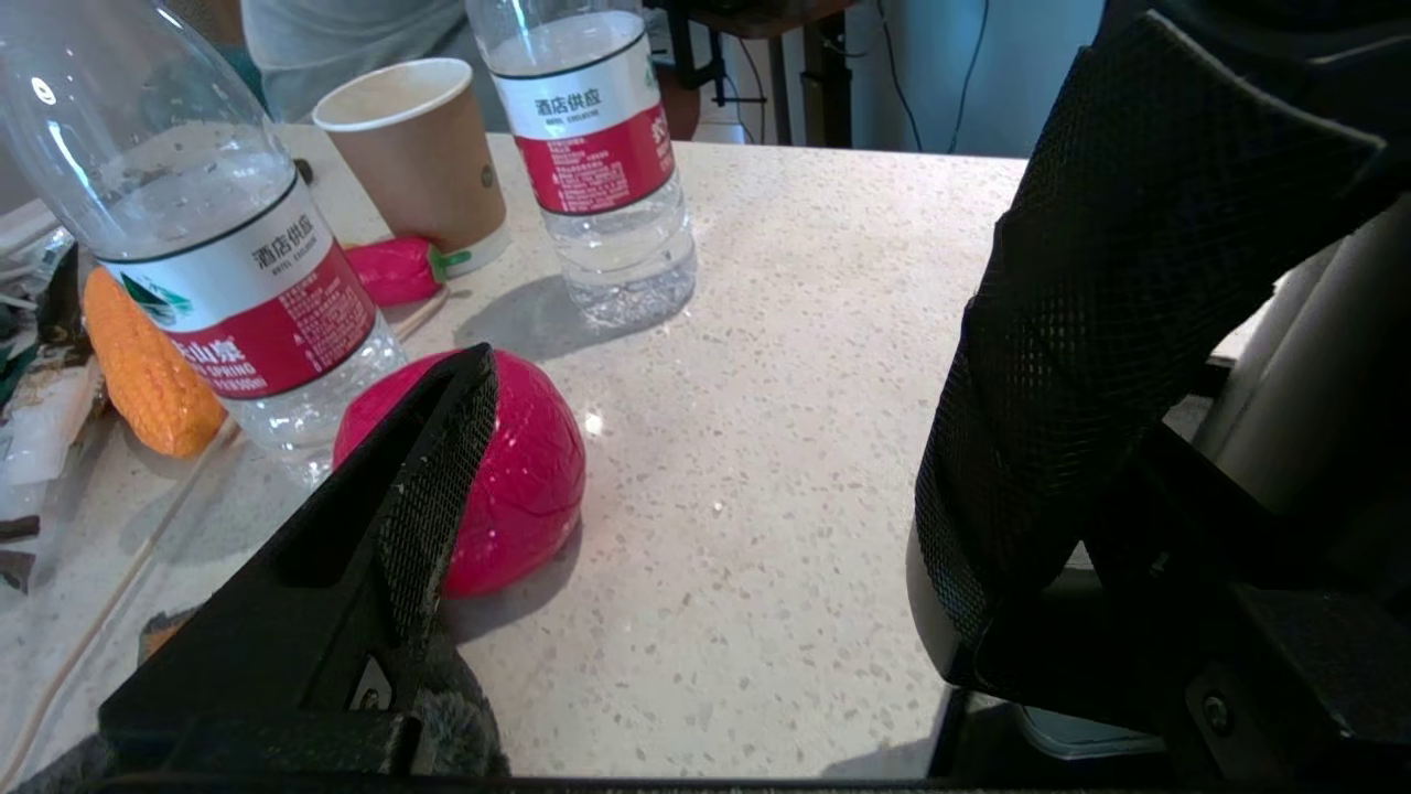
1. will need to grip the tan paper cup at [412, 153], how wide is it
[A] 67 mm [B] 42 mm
[A] 67 mm
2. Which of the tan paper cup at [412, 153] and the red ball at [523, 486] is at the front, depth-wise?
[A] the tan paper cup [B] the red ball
[B] the red ball
